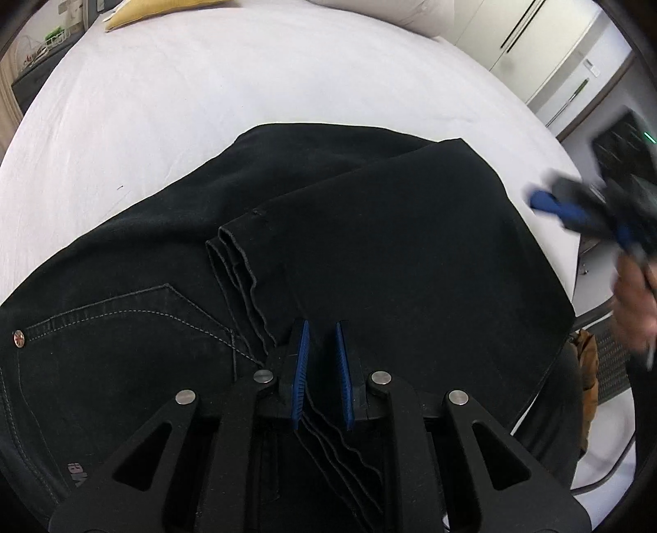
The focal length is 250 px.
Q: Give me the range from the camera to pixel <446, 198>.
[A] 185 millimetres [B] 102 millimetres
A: [A]
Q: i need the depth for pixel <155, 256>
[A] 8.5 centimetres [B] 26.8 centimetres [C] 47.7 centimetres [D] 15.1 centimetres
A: [D]
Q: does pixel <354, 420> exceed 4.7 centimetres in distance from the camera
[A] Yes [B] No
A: [A]
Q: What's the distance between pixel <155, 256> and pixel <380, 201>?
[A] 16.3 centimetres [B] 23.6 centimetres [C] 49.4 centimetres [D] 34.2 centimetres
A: [A]
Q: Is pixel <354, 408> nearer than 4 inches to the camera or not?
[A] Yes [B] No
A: [A]
